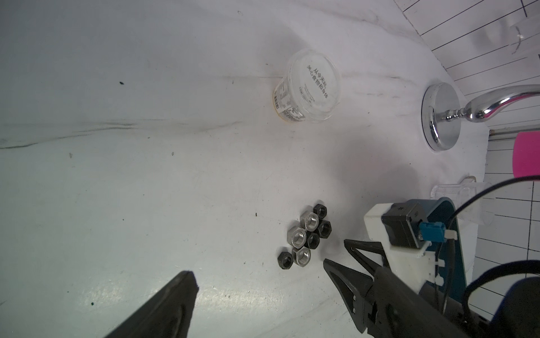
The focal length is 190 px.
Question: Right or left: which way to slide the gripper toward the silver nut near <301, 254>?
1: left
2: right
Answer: 2

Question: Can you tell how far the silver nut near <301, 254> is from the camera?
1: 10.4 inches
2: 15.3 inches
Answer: 1

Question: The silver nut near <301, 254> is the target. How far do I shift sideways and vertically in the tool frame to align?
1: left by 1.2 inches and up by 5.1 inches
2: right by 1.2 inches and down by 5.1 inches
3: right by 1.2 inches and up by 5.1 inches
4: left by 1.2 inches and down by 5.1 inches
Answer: 2

